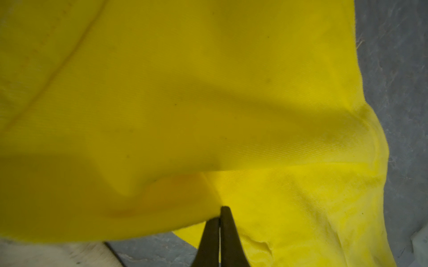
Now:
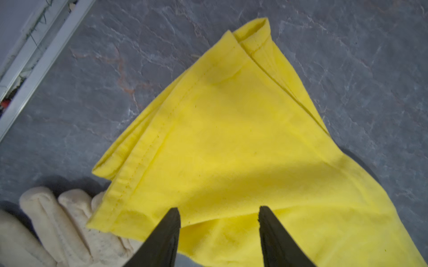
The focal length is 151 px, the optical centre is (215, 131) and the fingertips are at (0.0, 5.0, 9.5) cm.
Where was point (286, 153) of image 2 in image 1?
[307, 88]
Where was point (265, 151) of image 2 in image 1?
[282, 80]
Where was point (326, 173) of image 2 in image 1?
[347, 123]
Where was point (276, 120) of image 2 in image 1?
[306, 31]
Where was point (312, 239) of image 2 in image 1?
[308, 199]
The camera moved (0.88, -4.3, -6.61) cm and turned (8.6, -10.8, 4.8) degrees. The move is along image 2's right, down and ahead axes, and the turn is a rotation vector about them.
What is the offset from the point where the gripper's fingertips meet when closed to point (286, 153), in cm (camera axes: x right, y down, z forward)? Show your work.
Match in image 1: (307, 88)
Lens distortion: small
Corrected for the turn = (307, 88) rotated by (-8.6, 10.8, -4.8) degrees = (343, 98)
Disparity in x = 343 - 286 = 57 px
Pixels from centre = 343 - 215 = 128 px
Depth = (focal length * move right - pixels from centre * move ahead) / disparity = (151 * 0.88 - 128 * (-6.61)) / 57 = (132.88 - (-846.08)) / 57 = 978.96 / 57 = 17.2 cm
Right of the camera ~ 8.1 cm
Down from the camera ~ 2.3 cm
Offset = (right, down, depth) - fingertips = (8.1, 2.3, 17.2) - (0.0, 5.0, 9.5) = (8.1, -2.7, 7.7) cm
Between the fingers? no
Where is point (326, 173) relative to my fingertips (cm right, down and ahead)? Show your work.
Match in image 1: (347, 123)
Lens distortion: small
Corrected for the turn = (347, 123) rotated by (-8.6, 10.8, -4.8) degrees = (407, 132)
Disparity in x = 407 - 326 = 81 px
Pixels from centre = 407 - 215 = 192 px
Depth = (focal length * move right - pixels from centre * move ahead) / disparity = (151 * 0.88 - 192 * (-6.61)) / 81 = (132.88 - (-1269.12)) / 81 = 1402 / 81 = 17.3 cm
Right of the camera ~ 12.7 cm
Down from the camera ~ 4.5 cm
Offset = (right, down, depth) - fingertips = (12.7, 4.5, 17.3) - (0.0, 5.0, 9.5) = (12.7, -0.5, 7.8) cm
Between the fingers? no
